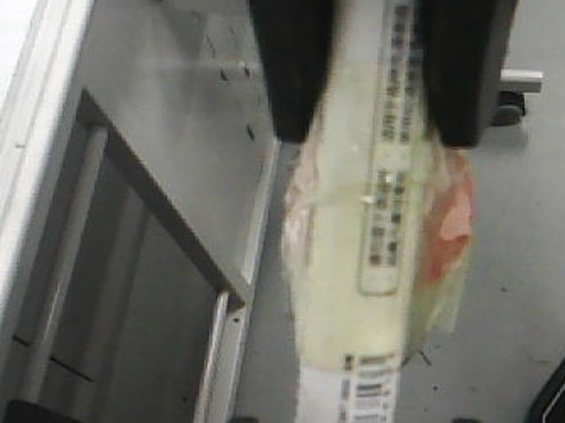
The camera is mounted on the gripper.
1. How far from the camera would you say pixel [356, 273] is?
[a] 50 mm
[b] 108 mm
b
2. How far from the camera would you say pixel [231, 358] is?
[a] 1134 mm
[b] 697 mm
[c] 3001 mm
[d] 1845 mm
b
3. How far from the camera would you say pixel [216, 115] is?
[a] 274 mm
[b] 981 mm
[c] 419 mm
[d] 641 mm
d
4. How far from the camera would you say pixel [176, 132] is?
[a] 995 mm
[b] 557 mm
b
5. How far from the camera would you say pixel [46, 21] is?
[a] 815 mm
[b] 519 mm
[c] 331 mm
c
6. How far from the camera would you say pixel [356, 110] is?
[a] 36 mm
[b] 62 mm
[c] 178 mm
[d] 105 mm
d
